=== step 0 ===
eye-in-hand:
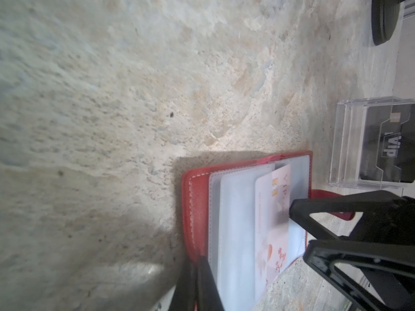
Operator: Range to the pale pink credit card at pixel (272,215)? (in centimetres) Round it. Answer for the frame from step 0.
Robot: 14 cm.
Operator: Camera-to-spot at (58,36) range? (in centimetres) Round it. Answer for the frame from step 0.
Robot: 5 cm from the camera.
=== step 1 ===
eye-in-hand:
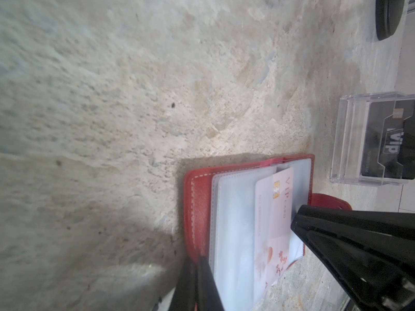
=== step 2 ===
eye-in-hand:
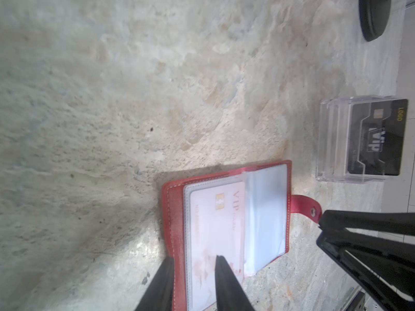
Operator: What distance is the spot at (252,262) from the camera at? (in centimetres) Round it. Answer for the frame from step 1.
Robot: It's about 12 cm away.
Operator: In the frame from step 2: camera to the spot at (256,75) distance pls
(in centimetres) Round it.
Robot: Close to 16 cm.
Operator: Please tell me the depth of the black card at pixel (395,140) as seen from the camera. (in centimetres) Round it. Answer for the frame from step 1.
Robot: I'd say 24 cm.
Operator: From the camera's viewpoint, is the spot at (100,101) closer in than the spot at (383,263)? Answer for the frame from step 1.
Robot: yes
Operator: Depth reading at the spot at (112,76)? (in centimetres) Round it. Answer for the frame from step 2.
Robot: Around 9 cm.
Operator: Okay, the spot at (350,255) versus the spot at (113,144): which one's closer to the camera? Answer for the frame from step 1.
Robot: Looks like the spot at (113,144).
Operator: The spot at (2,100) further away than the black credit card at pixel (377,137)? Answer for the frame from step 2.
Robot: no
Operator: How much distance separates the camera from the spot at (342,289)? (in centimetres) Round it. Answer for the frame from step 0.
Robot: That's 12 cm.
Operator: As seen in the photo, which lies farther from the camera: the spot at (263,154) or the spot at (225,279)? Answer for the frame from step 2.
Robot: Farther: the spot at (263,154)
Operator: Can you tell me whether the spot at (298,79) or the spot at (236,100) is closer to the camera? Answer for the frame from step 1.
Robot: The spot at (236,100), by the look of it.
